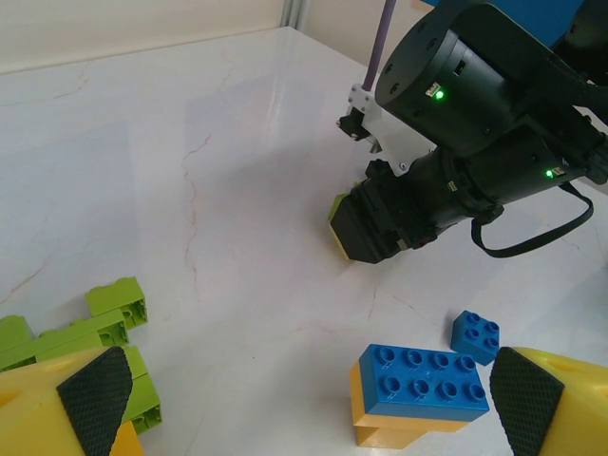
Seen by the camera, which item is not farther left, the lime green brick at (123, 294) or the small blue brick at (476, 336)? The small blue brick.
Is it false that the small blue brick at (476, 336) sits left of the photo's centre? Yes.
